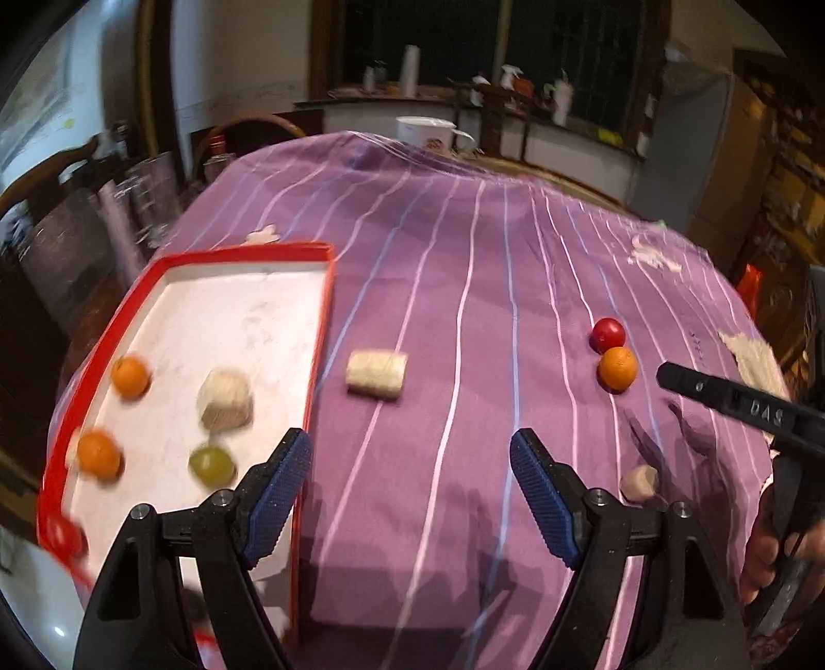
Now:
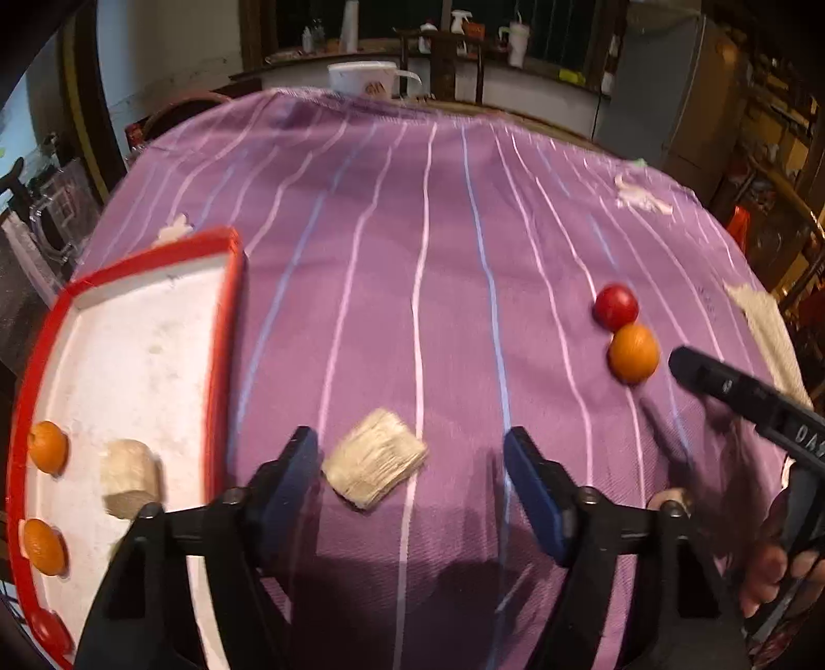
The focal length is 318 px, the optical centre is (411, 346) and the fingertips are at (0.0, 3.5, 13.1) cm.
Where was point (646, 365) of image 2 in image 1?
[625, 377]
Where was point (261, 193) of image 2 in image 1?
[342, 220]
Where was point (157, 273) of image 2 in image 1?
[252, 265]
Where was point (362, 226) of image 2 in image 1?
[424, 259]
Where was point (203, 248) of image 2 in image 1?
[301, 254]
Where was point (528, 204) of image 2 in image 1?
[550, 256]
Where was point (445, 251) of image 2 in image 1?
[484, 284]
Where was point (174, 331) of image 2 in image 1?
[269, 309]
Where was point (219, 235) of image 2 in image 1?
[316, 246]
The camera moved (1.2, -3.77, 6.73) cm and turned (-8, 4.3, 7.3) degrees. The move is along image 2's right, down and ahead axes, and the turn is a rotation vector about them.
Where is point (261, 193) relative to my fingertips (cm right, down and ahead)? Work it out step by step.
Match in image 1: (342, 220)
Lens distortion: too large to triangulate
Depth ~ 24.3 cm
Right of the camera ~ -13.8 cm
Down from the camera ~ -14.1 cm
Offset = (right, down, depth) - fingertips = (-13.8, -14.1, 24.3) - (0.0, 3.5, 13.1) = (-13.8, -17.6, 11.2) cm
Between the fingers? no
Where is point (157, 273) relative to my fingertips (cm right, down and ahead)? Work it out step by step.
Match in image 1: (252, 265)
Lens distortion: too large to triangulate
Depth ~ 18.2 cm
Right of the camera ~ -19.7 cm
Down from the camera ~ -5.6 cm
Offset = (right, down, depth) - fingertips = (-19.7, -5.6, 18.2) - (0.0, 3.5, 13.1) = (-19.7, -9.1, 5.1) cm
Between the fingers? no
